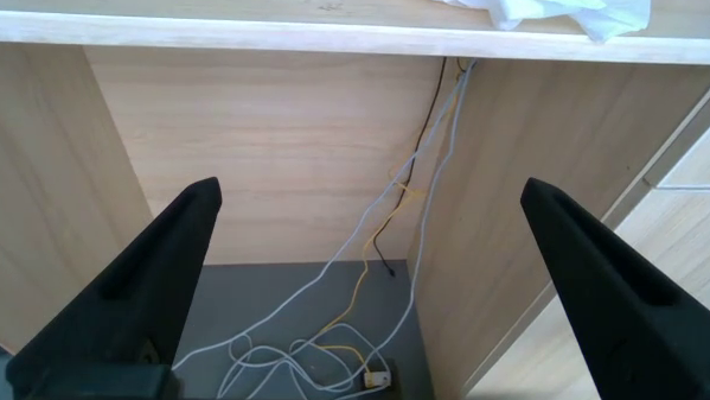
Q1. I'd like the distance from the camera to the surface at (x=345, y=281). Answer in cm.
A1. About 114.1 cm.

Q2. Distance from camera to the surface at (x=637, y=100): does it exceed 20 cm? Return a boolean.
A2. True

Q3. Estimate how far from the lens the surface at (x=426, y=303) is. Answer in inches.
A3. About 40.6 in.

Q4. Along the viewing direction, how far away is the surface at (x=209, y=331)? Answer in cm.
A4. About 101.6 cm.

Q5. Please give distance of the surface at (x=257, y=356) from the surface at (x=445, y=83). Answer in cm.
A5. About 79.7 cm.

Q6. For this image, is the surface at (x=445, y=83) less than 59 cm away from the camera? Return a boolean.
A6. False

